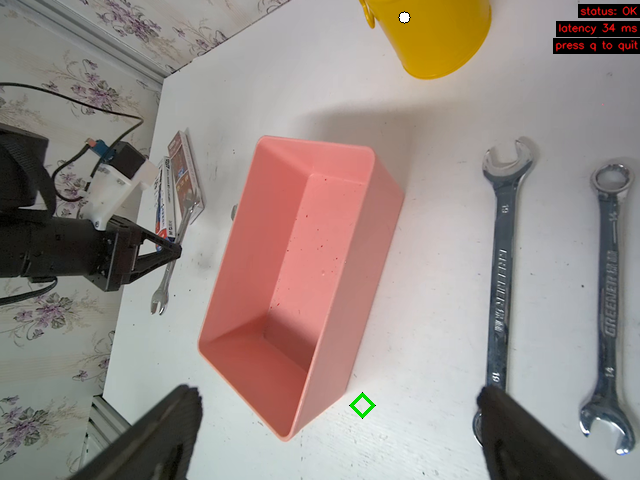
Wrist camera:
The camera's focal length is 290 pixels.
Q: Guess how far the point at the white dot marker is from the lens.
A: 9.5 inches
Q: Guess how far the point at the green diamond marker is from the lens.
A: 11.4 inches
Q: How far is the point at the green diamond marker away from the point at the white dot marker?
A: 13.1 inches
